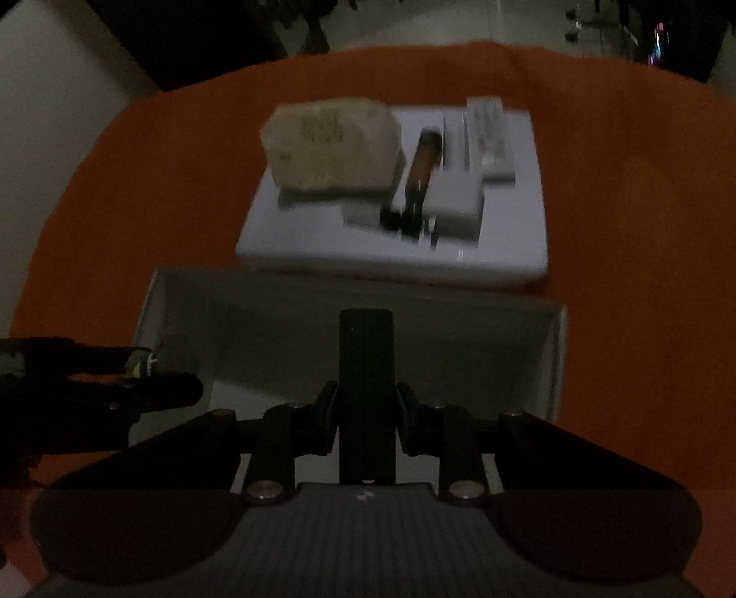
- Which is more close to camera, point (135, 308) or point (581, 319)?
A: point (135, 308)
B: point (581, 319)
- B
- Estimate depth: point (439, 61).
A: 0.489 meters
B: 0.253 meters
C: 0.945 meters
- A
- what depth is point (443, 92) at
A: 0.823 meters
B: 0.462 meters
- B
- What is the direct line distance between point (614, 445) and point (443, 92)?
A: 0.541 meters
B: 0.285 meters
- A
